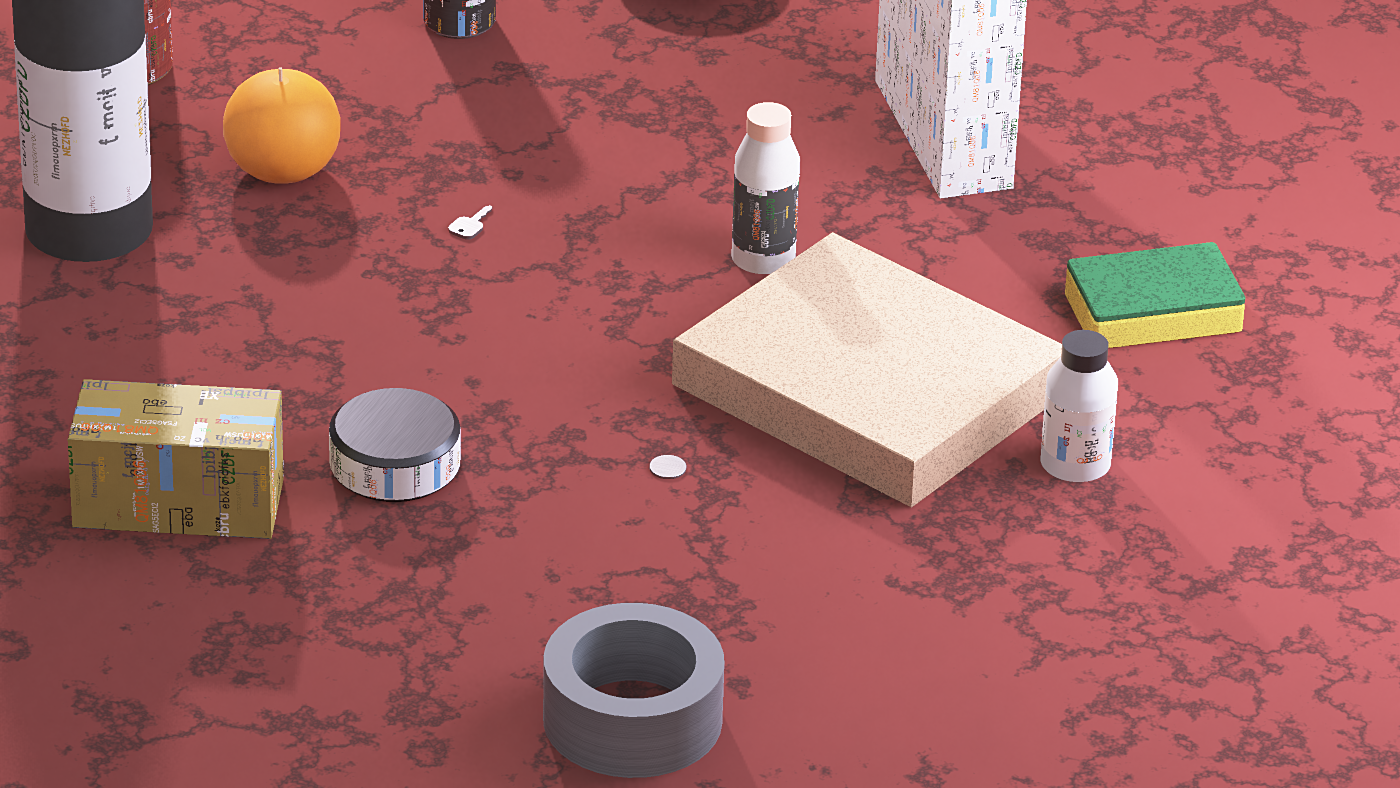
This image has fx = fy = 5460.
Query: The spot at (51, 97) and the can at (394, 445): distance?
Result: 36 centimetres
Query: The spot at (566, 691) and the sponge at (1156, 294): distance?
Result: 60 centimetres
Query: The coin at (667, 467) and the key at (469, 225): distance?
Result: 31 centimetres
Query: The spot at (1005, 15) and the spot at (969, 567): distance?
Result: 45 centimetres
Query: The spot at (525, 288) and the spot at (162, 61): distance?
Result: 36 centimetres
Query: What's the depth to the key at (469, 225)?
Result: 378 centimetres
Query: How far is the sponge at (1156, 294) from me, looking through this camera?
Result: 368 centimetres
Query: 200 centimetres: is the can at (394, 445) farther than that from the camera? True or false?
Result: true
